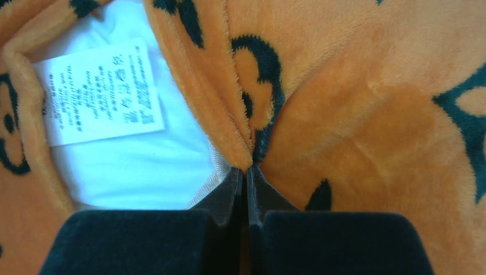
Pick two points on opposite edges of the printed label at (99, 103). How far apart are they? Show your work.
Real span ≈ 5.3 cm
Edges: (89, 49), (107, 138)
Apparent span = √((107 − 89)² + (138 − 49)²) = 91 px
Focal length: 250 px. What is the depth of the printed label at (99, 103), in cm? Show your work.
Distance = focal length × real span ÷ apparent span = 250 × 5.3 ÷ 91 = 14.6 cm
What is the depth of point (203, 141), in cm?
13.9
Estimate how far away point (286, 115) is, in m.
0.125
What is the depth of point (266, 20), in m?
0.123
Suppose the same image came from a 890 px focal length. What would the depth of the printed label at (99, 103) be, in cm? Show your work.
Distance = focal length × real span ÷ apparent span = 890 × 5.3 ÷ 91 = 51.8 cm
